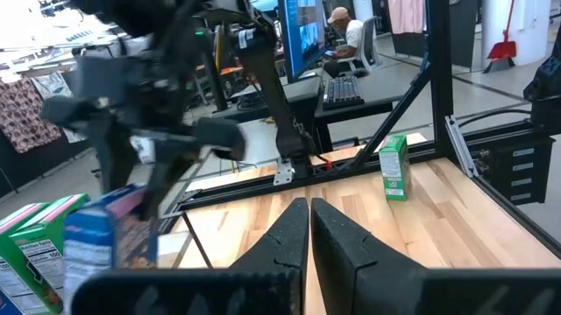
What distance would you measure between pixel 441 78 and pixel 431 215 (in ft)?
1.026

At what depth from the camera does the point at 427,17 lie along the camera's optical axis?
58.1cm

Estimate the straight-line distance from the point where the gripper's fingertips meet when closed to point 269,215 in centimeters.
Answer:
58.6

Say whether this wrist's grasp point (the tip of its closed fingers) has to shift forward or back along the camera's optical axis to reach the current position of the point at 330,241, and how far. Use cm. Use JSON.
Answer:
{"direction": "back", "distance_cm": 3.6}

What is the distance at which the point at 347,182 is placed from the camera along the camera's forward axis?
0.724 m

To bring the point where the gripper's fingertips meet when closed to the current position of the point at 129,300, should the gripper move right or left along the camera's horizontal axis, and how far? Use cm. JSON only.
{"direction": "left", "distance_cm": 3.0}

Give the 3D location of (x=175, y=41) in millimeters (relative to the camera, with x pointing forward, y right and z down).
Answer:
(269, -102, -113)

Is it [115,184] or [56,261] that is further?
[56,261]

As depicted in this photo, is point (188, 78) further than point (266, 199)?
No

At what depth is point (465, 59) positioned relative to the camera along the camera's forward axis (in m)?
3.877

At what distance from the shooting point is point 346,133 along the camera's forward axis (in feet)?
6.403

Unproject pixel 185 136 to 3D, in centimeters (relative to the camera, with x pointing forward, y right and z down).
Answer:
(26.3, -9.0, -2.2)

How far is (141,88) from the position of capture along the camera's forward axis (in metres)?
0.221

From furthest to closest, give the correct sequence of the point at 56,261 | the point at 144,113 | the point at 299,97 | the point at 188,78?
1. the point at 299,97
2. the point at 56,261
3. the point at 188,78
4. the point at 144,113

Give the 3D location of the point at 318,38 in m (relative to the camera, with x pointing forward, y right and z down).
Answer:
(1.380, 0.174, -0.593)

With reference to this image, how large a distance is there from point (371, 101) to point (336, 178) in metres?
0.462

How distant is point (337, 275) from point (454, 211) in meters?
0.558

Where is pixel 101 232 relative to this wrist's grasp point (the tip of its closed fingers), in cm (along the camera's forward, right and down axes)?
(10.1, -14.6, 3.5)

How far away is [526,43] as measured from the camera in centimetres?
371.7

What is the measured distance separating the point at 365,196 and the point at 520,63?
15.242 feet

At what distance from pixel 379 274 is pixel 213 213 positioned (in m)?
0.747

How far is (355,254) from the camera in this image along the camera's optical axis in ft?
0.210

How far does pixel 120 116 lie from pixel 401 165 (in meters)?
0.498

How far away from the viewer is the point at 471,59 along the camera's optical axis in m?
3.861

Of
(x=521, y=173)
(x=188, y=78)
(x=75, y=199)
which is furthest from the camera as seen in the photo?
(x=521, y=173)

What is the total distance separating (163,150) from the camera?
0.817 feet
